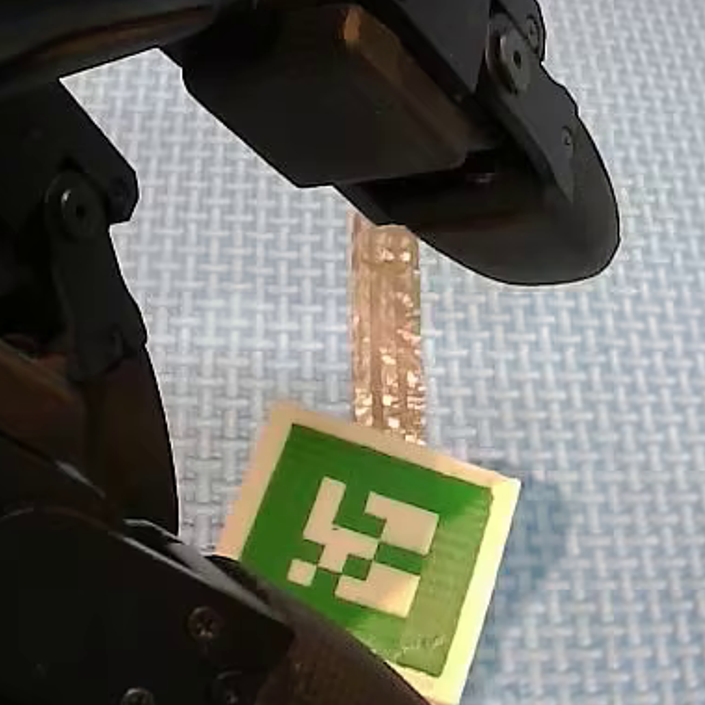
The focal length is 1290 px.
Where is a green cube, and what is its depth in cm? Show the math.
Pixel: (380, 531)
Opposite edges: (234, 508), (487, 600)
Size in the image = √((487 − 234)² + (600 − 508)²) = 269 px
Physical size ≈ 3.2 cm
Distance from the camera = focal length × physical size ÷ size in the image = 1290 × 3.2 ÷ 269 = 15.3 cm
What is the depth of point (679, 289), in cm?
23.4
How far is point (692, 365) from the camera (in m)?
0.225
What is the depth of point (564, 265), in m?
0.152
